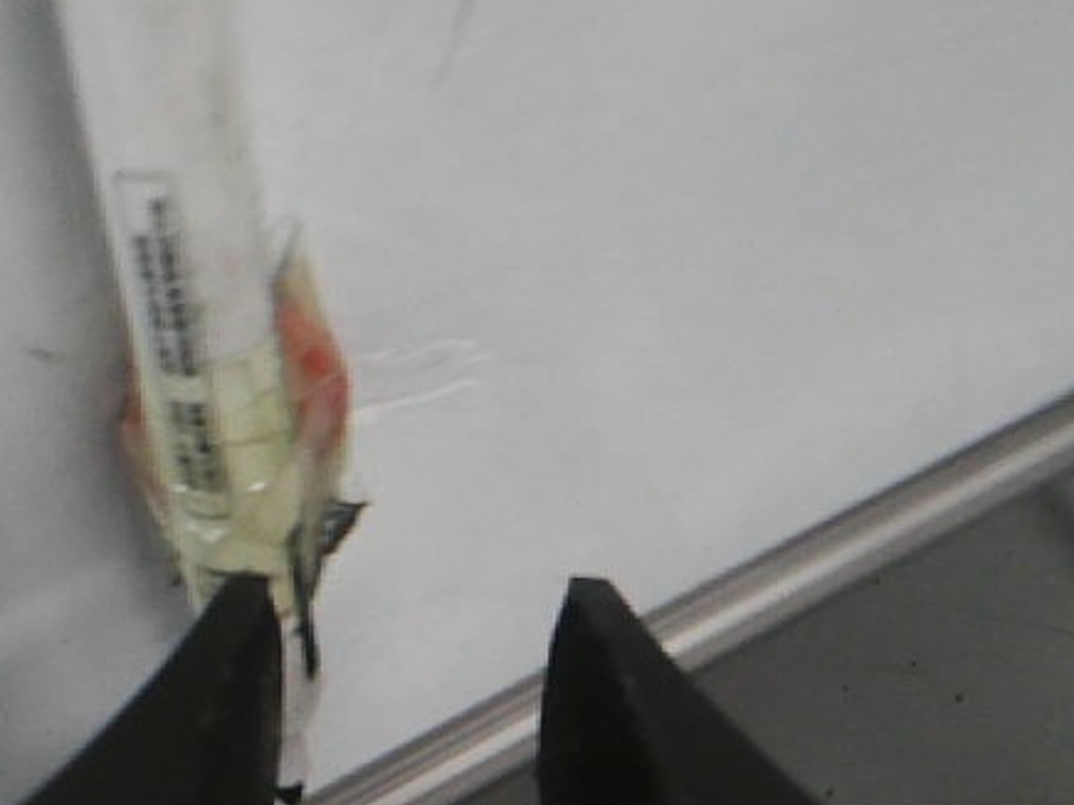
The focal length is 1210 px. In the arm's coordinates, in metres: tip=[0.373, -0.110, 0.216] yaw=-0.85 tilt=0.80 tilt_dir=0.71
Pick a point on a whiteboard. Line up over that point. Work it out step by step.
Whiteboard: at (732, 134)
Going straight down, the gripper lands at: (387, 770)
Error right in the picture ~ 0.045 m
Error up in the picture ~ 0.080 m
Picture right, in the arm's axes = (cos(yaw), sin(yaw)) = (cos(-0.85), sin(-0.85)) = (0.660, -0.751)
Picture up, in the arm's axes = (-sin(yaw), cos(yaw)) = (0.751, 0.660)
Move = error right * picture right + error up * picture up = 0.045 * (0.660, -0.751) + 0.080 * (0.751, 0.660) = (0.090, 0.019) m
Goal = tip + move = (0.373, -0.110) + (0.090, 0.019) = (0.463, -0.091) m
Distance to move = sqrt(0.090**2 + 0.019**2) = 0.092 m
Lined up before moving (within 0.02 m)? 0.092 >= 0.02, so no
